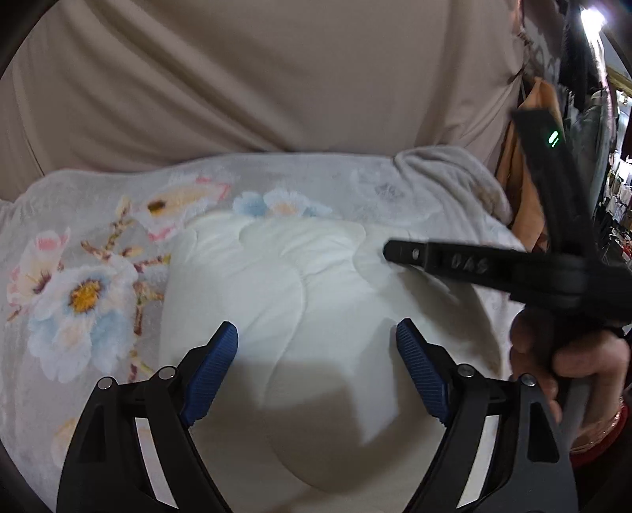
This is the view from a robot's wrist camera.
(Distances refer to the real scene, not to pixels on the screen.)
Going straight from point (293, 166) to point (132, 369) covers 44.3 cm.
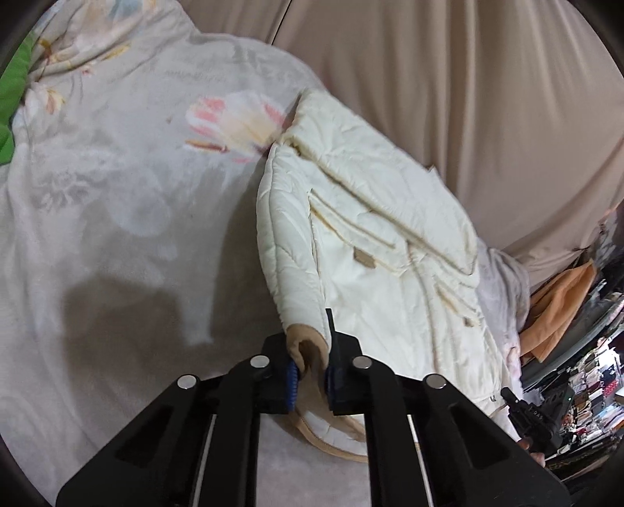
Going straight from point (206, 236) to point (362, 69) covers 47.3 cm.
